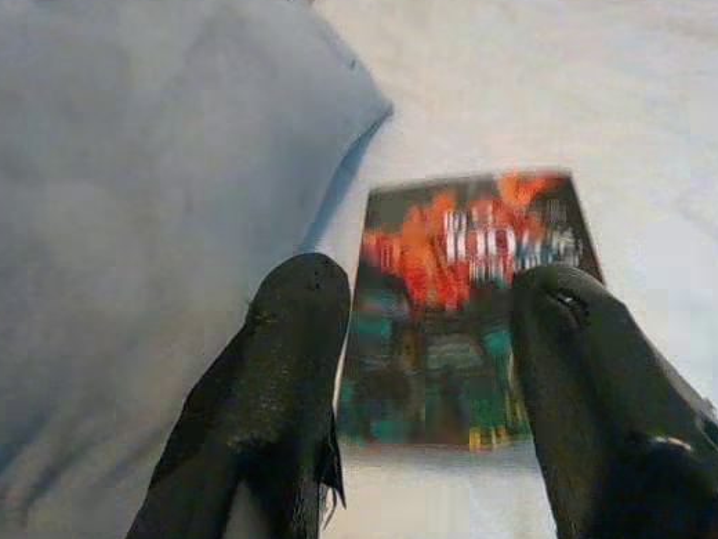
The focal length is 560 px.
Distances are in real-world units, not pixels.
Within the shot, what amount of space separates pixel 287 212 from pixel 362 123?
0.500ft

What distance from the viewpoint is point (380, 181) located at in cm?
44.4

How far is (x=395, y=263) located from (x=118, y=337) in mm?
179

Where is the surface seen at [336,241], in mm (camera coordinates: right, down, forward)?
(-16, -20, 396)

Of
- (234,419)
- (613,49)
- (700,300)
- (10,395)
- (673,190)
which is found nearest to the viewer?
(234,419)

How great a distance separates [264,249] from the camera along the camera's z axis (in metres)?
0.31

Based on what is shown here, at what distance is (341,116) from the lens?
0.42 metres

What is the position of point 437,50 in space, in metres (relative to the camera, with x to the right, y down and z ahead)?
(0.088, -0.248, 0.618)

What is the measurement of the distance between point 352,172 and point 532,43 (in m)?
0.30

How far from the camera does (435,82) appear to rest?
56.0 cm

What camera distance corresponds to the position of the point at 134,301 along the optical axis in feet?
0.75

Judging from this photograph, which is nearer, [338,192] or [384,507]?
[384,507]

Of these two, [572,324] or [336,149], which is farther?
[336,149]

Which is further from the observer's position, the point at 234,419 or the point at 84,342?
the point at 84,342

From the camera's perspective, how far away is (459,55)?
1.973 ft

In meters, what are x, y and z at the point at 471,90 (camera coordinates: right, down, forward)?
(0.110, -0.176, 0.538)

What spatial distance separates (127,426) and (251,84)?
198 mm

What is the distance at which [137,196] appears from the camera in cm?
24.2

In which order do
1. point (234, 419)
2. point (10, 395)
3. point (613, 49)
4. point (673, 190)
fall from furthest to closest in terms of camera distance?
point (613, 49) → point (673, 190) → point (10, 395) → point (234, 419)

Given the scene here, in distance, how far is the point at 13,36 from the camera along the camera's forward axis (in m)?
0.24

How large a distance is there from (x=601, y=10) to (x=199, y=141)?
58.4 centimetres

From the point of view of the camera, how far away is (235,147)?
0.30 m

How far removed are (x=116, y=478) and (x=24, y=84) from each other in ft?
0.55
